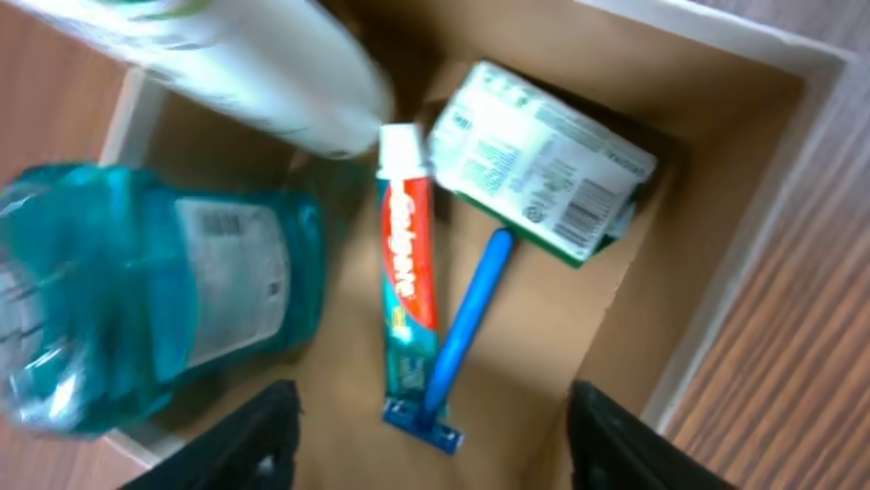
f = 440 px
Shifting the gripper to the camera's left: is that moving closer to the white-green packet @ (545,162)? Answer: no
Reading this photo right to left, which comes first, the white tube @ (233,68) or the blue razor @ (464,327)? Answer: the blue razor
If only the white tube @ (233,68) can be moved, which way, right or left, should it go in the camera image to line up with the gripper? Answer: right
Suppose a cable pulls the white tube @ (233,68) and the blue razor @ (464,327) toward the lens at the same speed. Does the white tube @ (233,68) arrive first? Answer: yes
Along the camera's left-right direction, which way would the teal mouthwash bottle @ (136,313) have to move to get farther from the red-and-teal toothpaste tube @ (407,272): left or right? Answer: left
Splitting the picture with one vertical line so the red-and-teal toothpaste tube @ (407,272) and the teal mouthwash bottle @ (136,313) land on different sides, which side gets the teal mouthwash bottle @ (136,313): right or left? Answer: left
